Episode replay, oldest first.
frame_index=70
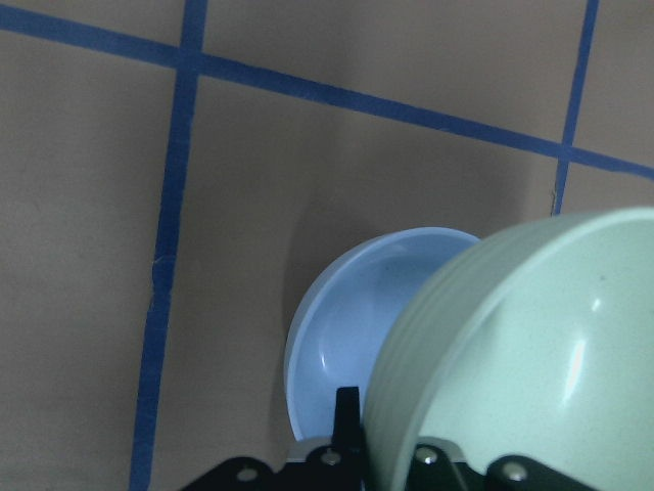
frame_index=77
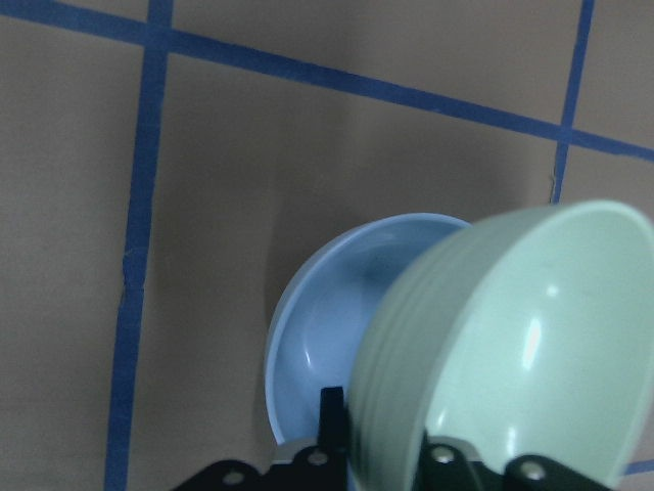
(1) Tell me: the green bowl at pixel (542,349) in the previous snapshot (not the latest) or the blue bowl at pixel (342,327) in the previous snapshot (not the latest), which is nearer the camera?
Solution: The green bowl.
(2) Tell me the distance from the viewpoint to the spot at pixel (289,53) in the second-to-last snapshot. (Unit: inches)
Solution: Around 9.3 inches.
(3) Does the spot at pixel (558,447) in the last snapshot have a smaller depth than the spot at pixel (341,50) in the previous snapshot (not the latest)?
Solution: Yes.
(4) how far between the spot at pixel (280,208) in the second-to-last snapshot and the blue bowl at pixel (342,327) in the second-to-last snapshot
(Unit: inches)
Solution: Around 2.8 inches.
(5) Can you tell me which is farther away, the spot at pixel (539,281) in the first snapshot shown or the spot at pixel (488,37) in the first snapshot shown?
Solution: The spot at pixel (488,37) in the first snapshot shown.
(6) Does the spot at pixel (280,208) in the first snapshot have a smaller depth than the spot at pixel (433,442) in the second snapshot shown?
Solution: No.
